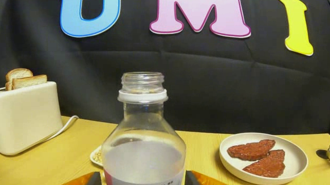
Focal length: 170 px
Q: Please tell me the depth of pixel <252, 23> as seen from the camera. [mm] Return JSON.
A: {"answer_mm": 503}
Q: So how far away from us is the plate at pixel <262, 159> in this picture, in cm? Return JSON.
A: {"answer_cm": 26.5}
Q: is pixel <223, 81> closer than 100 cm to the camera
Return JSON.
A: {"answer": true}
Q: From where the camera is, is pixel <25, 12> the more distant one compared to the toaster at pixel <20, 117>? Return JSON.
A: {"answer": true}
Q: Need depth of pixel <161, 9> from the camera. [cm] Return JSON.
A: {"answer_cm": 52.8}
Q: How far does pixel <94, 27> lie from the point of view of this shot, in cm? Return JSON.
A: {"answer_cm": 56.5}
